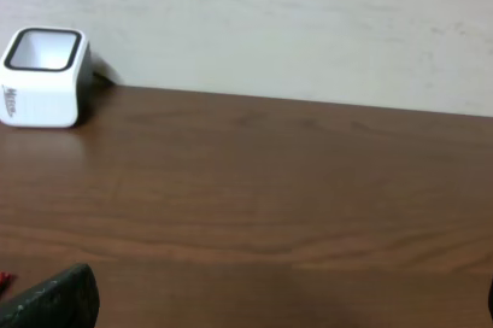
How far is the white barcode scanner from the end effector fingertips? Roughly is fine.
44 cm

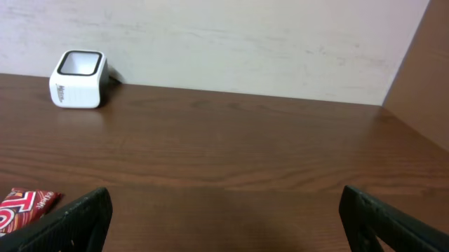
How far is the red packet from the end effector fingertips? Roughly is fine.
26 cm

